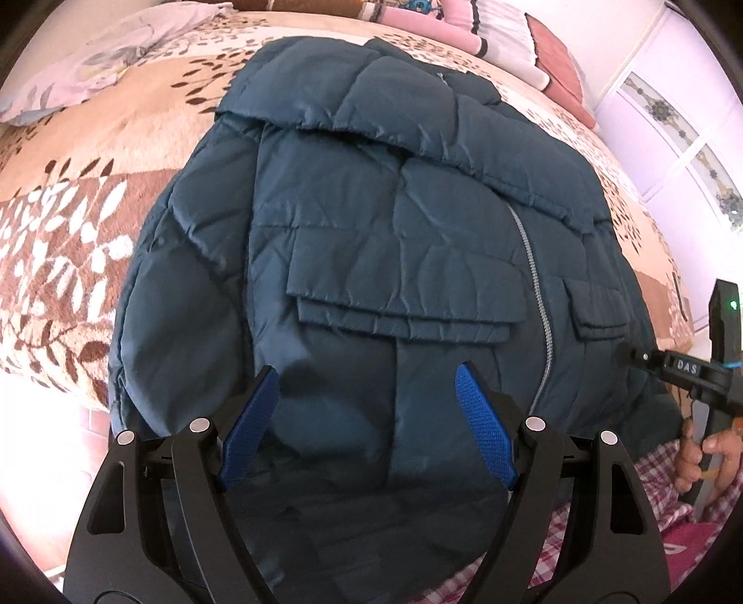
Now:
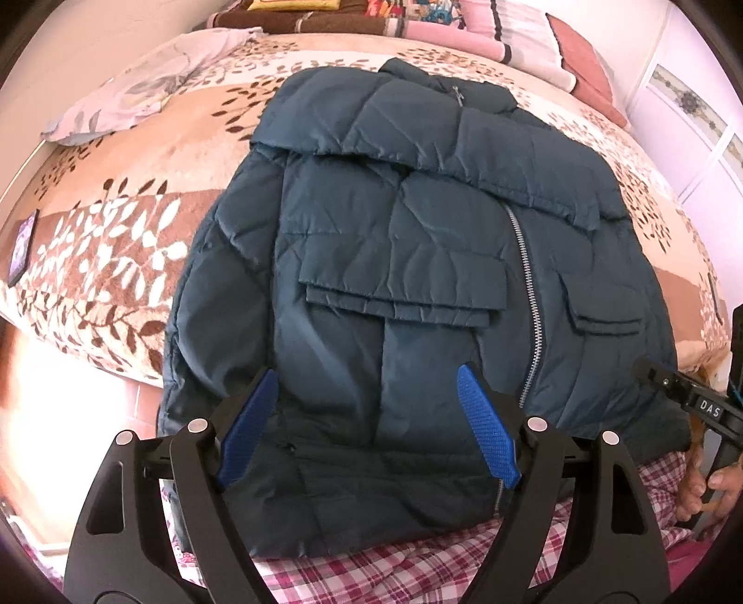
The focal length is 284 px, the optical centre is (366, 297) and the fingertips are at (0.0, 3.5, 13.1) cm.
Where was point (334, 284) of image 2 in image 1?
[335, 296]
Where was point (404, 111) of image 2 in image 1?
[401, 89]
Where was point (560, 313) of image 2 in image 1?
[566, 321]
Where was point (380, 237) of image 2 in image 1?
[385, 234]
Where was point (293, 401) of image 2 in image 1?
[283, 450]
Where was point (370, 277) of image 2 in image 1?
[379, 285]
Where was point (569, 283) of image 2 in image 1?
[573, 290]
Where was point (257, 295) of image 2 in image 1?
[225, 311]
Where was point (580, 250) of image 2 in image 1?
[576, 253]
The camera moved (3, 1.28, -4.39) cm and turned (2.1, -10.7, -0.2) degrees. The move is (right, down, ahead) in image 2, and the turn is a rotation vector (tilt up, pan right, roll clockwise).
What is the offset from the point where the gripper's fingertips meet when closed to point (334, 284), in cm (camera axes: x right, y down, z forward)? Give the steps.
Match in image 1: (335, 296)
Lens distortion: small
Corrected for the turn = (335, 296) rotated by (-2.1, 10.7, 0.2) degrees = (388, 306)
Shift in x = 388 - 334 = 54 px
Pixels from centre = 388 - 366 = 22 px
Depth = (focal length * move right - pixels from centre * move ahead) / shift = (284 * 3 - 22 * (-4.39)) / 54 = (852 - (-96.58)) / 54 = 948.58 / 54 = 17.6 cm
Right of the camera = (x - centre x) * depth / focal length = (334 - 366) * 17.6 / 284 = -2.0 cm
Down from the camera = (y - centre y) * depth / focal length = (284 - 297) * 17.6 / 284 = -0.8 cm
Offset = (right, down, depth) - fingertips = (-2.0, -0.8, 17.6) - (0.0, 3.5, 13.1) = (-2.0, -4.3, 4.5) cm
Between the fingers? no
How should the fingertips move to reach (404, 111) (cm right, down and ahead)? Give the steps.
Match in image 1: (401, 89)
Lens distortion: large, but it has little effect on this depth
Corrected for the turn = (401, 89) rotated by (-2.1, 10.7, 0.2) degrees = (456, 97)
Shift in x = 456 - 404 = 52 px
Pixels from centre = 456 - 366 = 90 px
Depth = (focal length * move right - pixels from centre * move ahead) / shift = (284 * 3 - 90 * (-4.39)) / 52 = (852 - (-395.1)) / 52 = 1247.1 / 52 = 24.0 cm
Right of the camera: about 3.8 cm
Down from the camera: about -18.7 cm
Offset = (right, down, depth) - fingertips = (3.8, -18.7, 24.0) - (0.0, 3.5, 13.1) = (3.8, -22.2, 10.9) cm
Between the fingers? no
